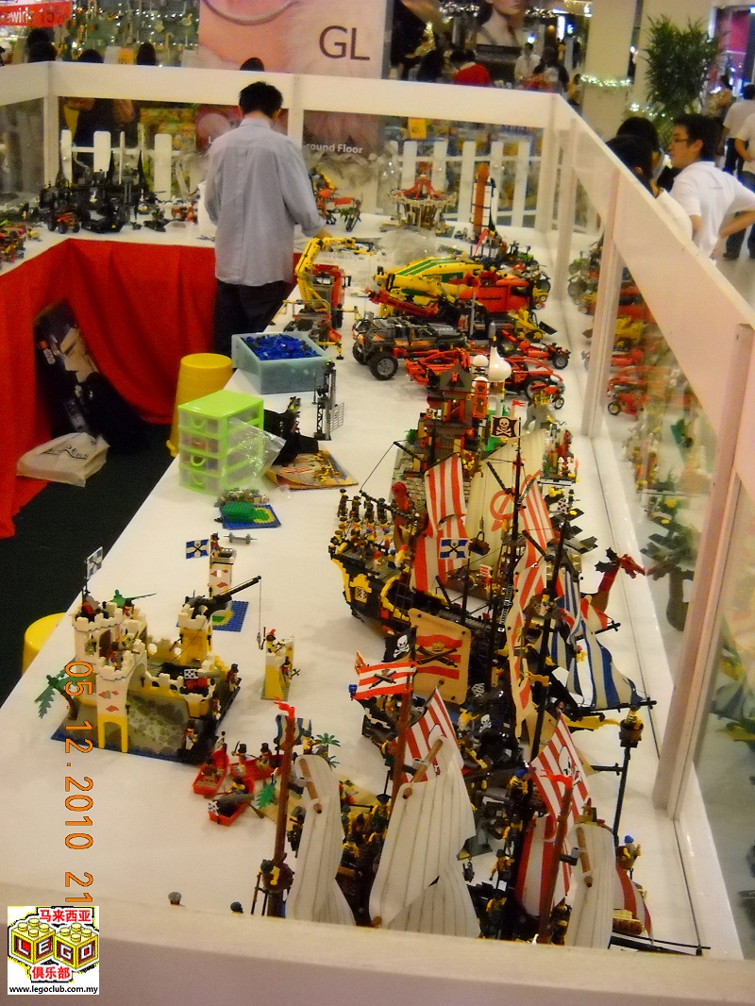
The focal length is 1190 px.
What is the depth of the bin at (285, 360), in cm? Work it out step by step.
Opposite edges: (233, 365), (329, 360)
True size ~ 31.8 cm
Size in the image = sqrt((329 - 233)**2 + (365 - 360)**2) = 96 px
Depth = focal length * true size / size in the image = 1190 * 31.8 / 96 = 394.2 cm
